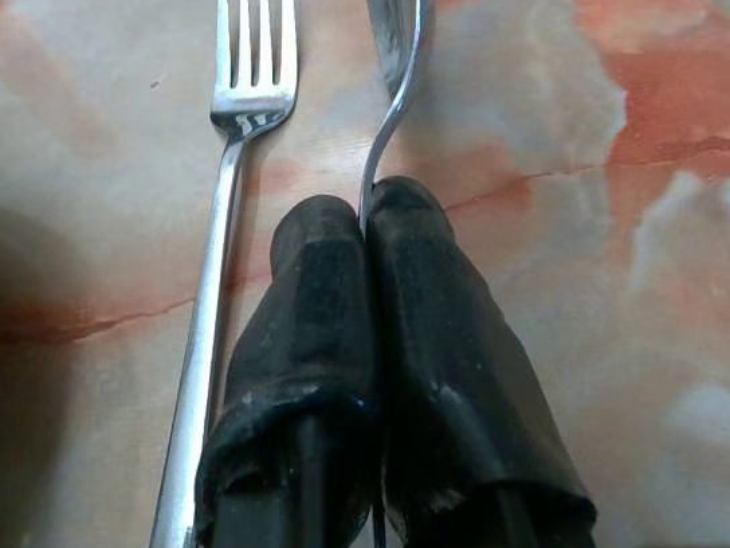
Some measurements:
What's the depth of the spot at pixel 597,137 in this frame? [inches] 5.6 in
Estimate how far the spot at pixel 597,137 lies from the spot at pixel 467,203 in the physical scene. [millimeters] 40 mm
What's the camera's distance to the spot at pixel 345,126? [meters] 0.149 m
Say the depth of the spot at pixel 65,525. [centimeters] 10.3 cm
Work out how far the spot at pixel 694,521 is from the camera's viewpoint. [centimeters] 9.8 cm
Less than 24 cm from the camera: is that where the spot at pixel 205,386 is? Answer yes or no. yes
